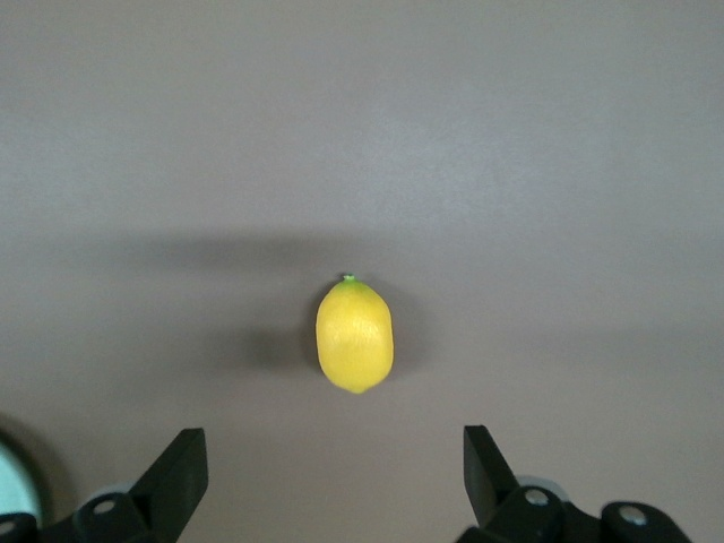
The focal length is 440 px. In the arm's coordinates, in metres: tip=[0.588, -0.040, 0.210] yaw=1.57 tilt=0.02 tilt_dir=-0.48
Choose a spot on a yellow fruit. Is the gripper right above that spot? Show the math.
Yellow fruit: pixel (355, 347)
Where the gripper would land: (349, 327)
Offset right in the picture ≈ 0.004 m
Offset up in the picture ≈ -0.015 m
Picture right, in the arm's axes = (cos(yaw), sin(yaw)) = (cos(1.57), sin(1.57)) = (0.001, 1.000)
Picture up, in the arm's axes = (-sin(yaw), cos(yaw)) = (-1.000, 0.001)
Move = offset right · picture right + offset up · picture up = 0.004 · (0.001, 1.000) + (-0.015) · (-1.000, 0.001) = (0.015, 0.004) m
Goal = tip + move = (0.588, -0.040) + (0.015, 0.004) = (0.603, -0.036) m
Length of the move = √(0.015² + 0.004²) = 0.016 m
Lined up (within 0.02 m)? 0.016 < 0.02, so yes
